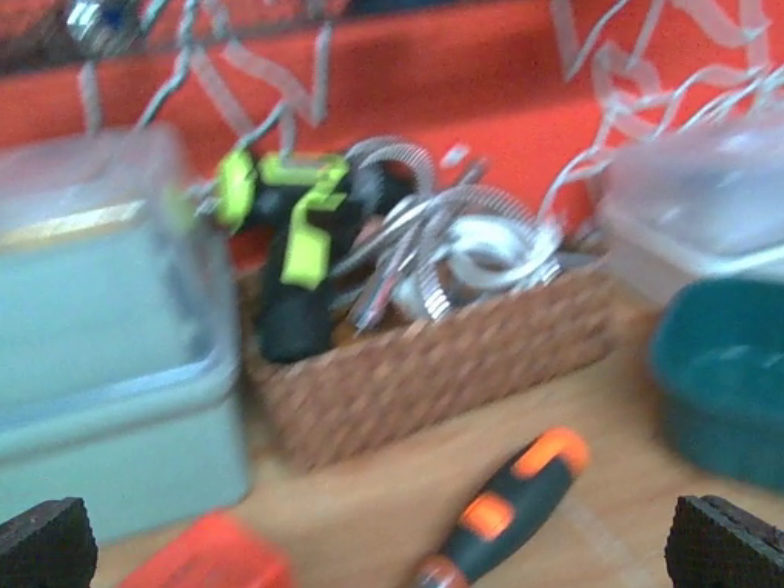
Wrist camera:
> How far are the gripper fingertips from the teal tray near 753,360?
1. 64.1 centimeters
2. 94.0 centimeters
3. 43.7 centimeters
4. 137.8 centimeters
3
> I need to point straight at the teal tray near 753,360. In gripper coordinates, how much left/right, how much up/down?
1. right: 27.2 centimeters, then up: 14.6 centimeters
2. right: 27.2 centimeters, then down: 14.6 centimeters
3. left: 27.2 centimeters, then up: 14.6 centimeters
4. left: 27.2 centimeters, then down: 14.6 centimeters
2
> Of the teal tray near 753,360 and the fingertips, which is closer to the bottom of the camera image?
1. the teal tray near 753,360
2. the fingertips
2
